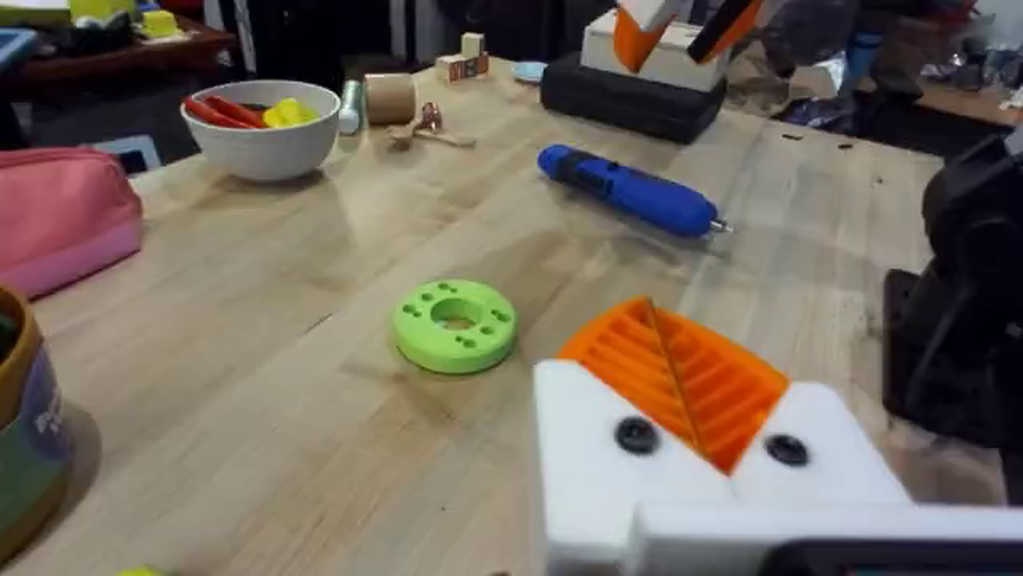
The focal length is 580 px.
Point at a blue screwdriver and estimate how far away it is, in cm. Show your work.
Location: (628, 189)
Edges: (620, 211), (637, 170)
Apparent span = √((637 − 620)² + (211 − 170)²) = 44 px
Physical span ≈ 4.4 cm
Distance from the camera = focal length × physical span ÷ apparent span = 580 × 4.4 ÷ 44 = 58.0 cm
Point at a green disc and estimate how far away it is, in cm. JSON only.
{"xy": [456, 325], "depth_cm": 43.6}
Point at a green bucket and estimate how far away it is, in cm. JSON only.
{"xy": [24, 432], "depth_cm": 26.2}
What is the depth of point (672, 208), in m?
0.555
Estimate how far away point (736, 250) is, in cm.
56.5
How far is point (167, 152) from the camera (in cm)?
259.0
